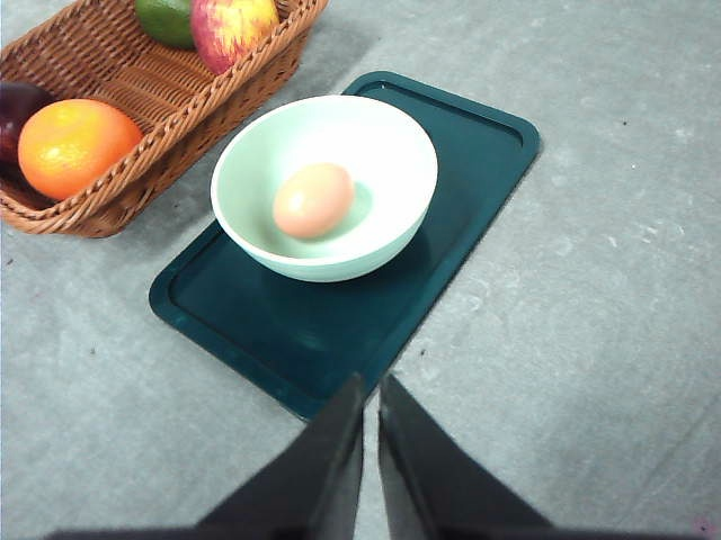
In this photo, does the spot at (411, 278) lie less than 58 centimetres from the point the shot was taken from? Yes
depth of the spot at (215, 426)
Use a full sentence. Relative to the camera, the spot at (215, 426) sits at a depth of 0.289 metres.
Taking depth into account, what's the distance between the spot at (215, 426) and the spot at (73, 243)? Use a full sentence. The distance from the spot at (215, 426) to the spot at (73, 243) is 0.185 metres.
